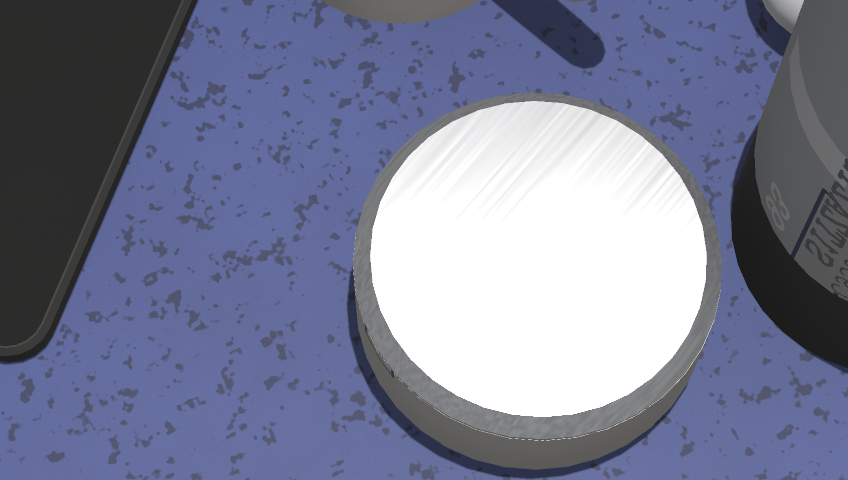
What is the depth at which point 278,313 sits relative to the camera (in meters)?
0.525

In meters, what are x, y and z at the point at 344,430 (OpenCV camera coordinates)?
(-0.019, 0.045, 0.515)

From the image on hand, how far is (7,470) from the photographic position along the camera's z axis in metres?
0.511

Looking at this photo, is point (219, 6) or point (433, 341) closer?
point (433, 341)

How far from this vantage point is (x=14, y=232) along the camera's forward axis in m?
0.523

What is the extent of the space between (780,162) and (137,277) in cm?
16.1

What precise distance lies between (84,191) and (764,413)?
17.3 cm

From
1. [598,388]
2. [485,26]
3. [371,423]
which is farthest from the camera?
[485,26]

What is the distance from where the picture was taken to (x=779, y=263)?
0.498 meters

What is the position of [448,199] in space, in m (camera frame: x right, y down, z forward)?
(0.006, -0.009, 0.498)

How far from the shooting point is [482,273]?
1.614ft

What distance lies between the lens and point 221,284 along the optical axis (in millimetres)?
528

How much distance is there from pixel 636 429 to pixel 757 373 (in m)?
0.039

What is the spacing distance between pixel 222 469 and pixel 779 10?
6.93 inches

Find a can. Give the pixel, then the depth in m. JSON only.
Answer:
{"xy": [535, 279], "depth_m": 0.491}

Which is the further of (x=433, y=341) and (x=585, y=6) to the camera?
(x=585, y=6)

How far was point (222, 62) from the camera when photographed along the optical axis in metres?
0.549

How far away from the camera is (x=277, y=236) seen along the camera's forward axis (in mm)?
532
